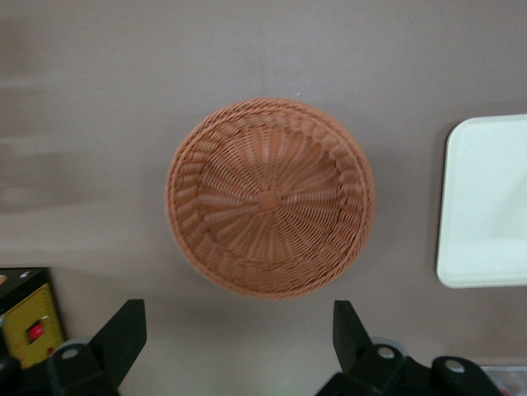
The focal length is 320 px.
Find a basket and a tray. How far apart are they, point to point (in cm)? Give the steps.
Basket: pixel (270, 199), depth: about 48.5 cm
Tray: pixel (485, 205), depth: about 48.2 cm
Gap across the image: about 32.6 cm
Depth gap = 48.5 - 48.2 = 0.3 cm
Distance = sqrt(gap across the image^2 + depth gap^2) = sqrt(32.6^2 + 0.3^2) = 32.6 cm
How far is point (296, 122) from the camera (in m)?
0.429
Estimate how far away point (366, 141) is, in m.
0.466
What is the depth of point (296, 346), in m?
0.574
